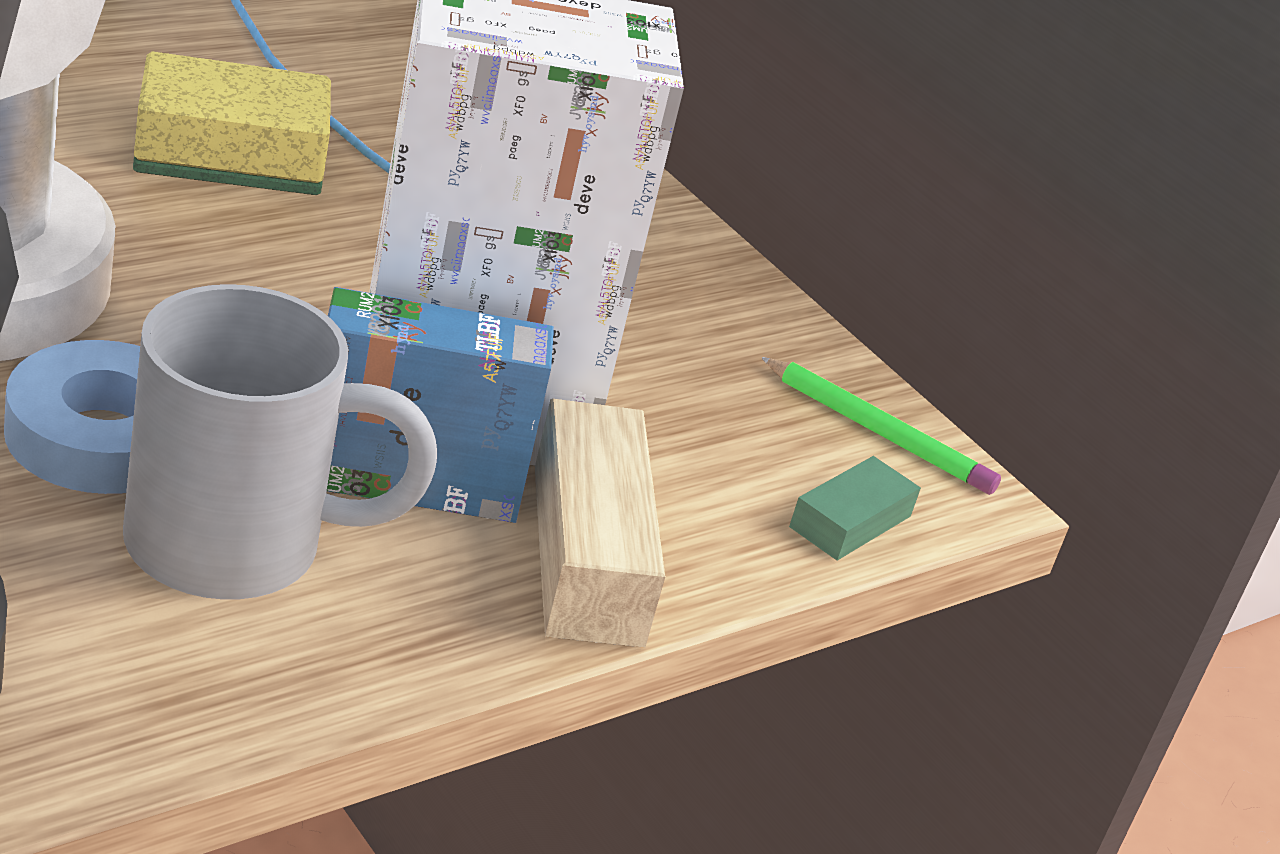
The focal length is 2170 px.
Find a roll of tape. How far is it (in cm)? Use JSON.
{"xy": [57, 420], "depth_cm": 79.5}
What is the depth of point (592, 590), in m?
0.772
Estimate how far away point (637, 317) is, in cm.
97.3
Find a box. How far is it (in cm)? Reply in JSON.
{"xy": [457, 392], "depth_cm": 79.8}
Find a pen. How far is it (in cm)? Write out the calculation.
Location: (886, 425)
Opposite edges: (762, 358), (997, 486)
Apparent span = sqrt((997 - 762)**2 + (486 - 358)**2) = 268 px
True span ~ 11.9 cm
Distance from the camera = focal length * true span / apparent span = 2170 * 11.9 / 268 = 96.4 cm
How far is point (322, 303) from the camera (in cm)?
92.8
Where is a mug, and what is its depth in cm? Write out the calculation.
Location: (248, 457)
Opposite edges: (132, 432), (436, 461)
Apparent span = sqrt((436 - 132)**2 + (461 - 432)**2) = 305 px
True span ~ 10.5 cm
Distance from the camera = focal length * true span / apparent span = 2170 * 10.5 / 305 = 74.7 cm
